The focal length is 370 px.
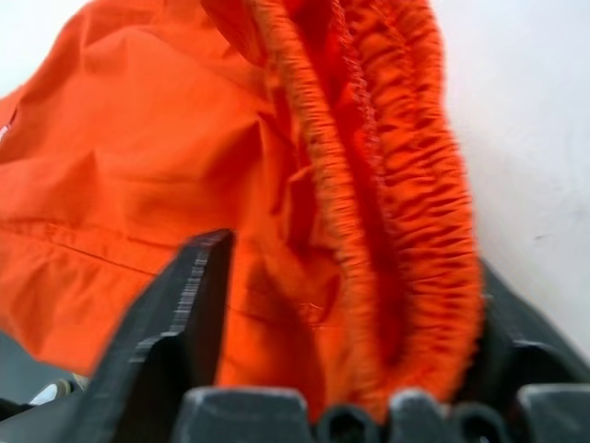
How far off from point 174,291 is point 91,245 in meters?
0.098

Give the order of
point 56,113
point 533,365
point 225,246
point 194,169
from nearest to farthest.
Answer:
point 533,365 → point 225,246 → point 194,169 → point 56,113

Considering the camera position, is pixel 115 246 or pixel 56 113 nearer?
pixel 115 246

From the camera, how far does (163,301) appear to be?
6.8 centimetres

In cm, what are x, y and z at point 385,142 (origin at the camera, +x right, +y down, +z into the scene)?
(1.8, -1.5, 6.9)

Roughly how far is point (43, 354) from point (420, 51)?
0.543 ft

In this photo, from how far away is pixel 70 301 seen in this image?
14.2 cm

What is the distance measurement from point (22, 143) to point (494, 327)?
0.800 ft

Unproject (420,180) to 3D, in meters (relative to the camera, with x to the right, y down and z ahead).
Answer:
(0.024, -0.007, 0.066)

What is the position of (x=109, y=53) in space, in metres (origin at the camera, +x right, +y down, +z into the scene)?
(-0.098, -0.091, 0.195)

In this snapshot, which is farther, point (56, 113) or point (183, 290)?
point (56, 113)

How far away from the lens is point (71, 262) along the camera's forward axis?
14.8cm

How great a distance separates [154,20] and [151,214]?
12.4 centimetres

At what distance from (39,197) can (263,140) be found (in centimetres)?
11.7

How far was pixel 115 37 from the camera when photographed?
196 mm

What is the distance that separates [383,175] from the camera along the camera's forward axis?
0.068 metres

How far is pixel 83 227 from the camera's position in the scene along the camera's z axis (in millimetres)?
155

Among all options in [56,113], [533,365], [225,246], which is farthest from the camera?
[56,113]

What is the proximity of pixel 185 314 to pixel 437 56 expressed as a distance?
0.069m

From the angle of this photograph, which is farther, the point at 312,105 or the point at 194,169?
the point at 194,169

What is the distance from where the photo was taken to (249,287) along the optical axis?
11.4 cm

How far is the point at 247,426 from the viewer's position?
0.053 metres

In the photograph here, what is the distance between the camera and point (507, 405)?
0.204 feet
